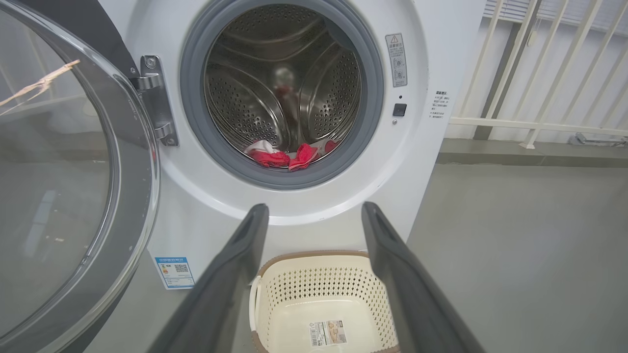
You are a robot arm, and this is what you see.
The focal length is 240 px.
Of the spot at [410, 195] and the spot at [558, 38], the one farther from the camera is the spot at [558, 38].
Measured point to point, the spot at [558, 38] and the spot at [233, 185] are 173.5 cm apart.
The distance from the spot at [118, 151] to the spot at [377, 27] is 37.8 cm.
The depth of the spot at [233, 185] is 45.9 cm.
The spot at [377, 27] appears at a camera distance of 35.5 cm.
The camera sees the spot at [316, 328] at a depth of 52.2 cm.
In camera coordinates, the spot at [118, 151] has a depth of 24.9 cm.
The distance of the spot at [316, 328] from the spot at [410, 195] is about 35.4 cm.
